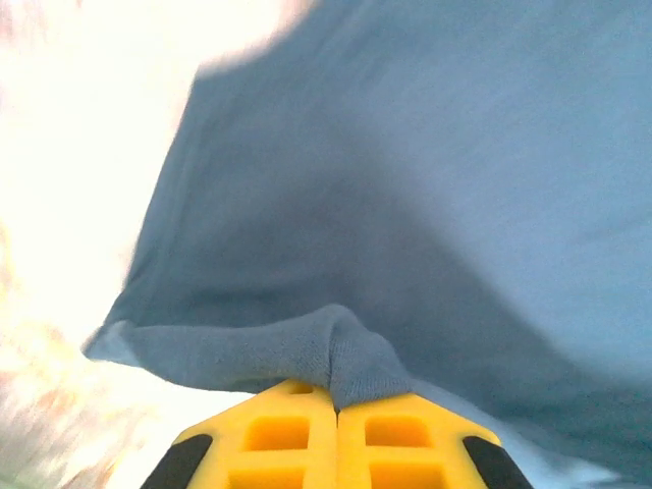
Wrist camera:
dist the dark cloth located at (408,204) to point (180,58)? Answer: Around 150 millimetres
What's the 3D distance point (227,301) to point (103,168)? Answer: Around 97 millimetres
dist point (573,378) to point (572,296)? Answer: Around 49 millimetres
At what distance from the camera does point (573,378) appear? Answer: Around 237 millimetres
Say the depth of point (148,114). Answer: Around 214 millimetres
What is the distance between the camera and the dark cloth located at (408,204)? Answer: Around 239 millimetres
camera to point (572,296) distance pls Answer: Around 249 millimetres
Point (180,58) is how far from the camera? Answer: Around 214 millimetres
